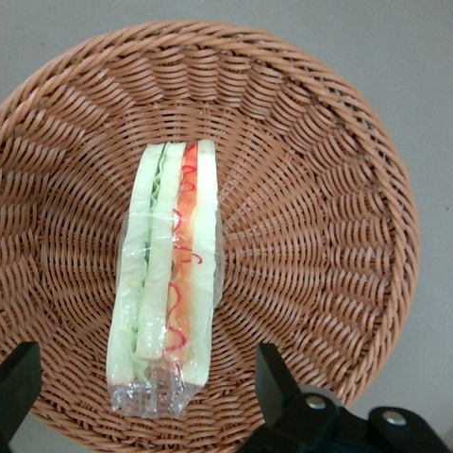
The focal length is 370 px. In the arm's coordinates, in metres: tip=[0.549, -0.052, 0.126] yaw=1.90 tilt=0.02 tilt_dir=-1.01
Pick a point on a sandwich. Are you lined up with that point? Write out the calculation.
Sandwich: at (166, 274)
Going straight down, the gripper lands at: (150, 348)
Error right in the image ≈ 0.006 m
Error up in the image ≈ 0.027 m
Image right, in the arm's axes = (cos(yaw), sin(yaw)) = (cos(1.90), sin(1.90)) = (-0.323, 0.946)
Image up, in the arm's axes = (-sin(yaw), cos(yaw)) = (-0.946, -0.323)
Move = error right × image right + error up × image up = 0.006 × (-0.323, 0.946) + 0.027 × (-0.946, -0.323) = (-0.027, -0.003) m
Goal = tip + move = (0.549, -0.052) + (-0.027, -0.003) = (0.522, -0.055) m
Length of the move = √((-0.027)² + (-0.003)²) = 0.027 m
Lined up (within 0.02 m)? 0.027 ≥ 0.02, so no
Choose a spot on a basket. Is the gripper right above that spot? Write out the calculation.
Basket: at (317, 208)
Going straight down, the gripper lands at: (150, 348)
Error right in the image ≈ 0.111 m
Error up in the image ≈ 0.050 m
Image right, in the arm's axes = (cos(yaw), sin(yaw)) = (cos(1.90), sin(1.90)) = (-0.323, 0.946)
Image up, in the arm's axes = (-sin(yaw), cos(yaw)) = (-0.946, -0.323)
Move = error right × image right + error up × image up = 0.111 × (-0.323, 0.946) + 0.050 × (-0.946, -0.323) = (-0.083, 0.089) m
Goal = tip + move = (0.549, -0.052) + (-0.083, 0.089) = (0.466, 0.037) m
Length of the move = √((-0.083)² + 0.089²) = 0.122 m
Lined up (within 0.02 m)? 0.122 ≥ 0.02, so no
